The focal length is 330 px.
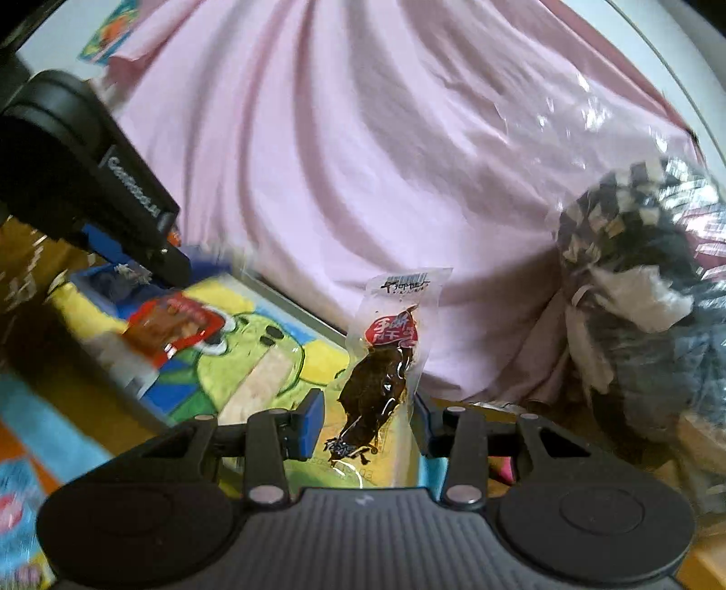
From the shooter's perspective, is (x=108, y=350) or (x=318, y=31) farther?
(x=318, y=31)

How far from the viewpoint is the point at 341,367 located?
400 millimetres

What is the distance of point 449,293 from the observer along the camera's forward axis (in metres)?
0.459

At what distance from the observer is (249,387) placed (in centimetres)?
24.5

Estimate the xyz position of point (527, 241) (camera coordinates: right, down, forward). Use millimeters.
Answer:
(247, -114, 466)

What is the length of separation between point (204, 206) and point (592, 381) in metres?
0.557

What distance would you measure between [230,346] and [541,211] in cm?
47.9

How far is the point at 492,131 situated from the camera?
0.454 metres

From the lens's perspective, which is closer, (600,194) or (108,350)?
(108,350)

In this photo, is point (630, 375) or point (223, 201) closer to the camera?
point (630, 375)

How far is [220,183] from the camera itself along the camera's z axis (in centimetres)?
39.2

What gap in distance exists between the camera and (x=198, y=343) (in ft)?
0.995

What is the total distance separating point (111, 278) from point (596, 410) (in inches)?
22.91

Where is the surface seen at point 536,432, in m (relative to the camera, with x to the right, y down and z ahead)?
(0.046, 0.031, 0.078)

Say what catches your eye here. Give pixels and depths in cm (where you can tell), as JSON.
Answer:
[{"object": "sachet", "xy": [114, 277]}, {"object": "beige bar", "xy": [259, 386], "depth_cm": 25.5}, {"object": "blue snack bag", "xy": [14, 499]}, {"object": "red packet", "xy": [177, 327], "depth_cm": 28.8}]

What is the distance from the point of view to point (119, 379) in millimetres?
198

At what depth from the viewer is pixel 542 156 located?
1.435ft

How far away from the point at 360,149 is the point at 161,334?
1.114 feet
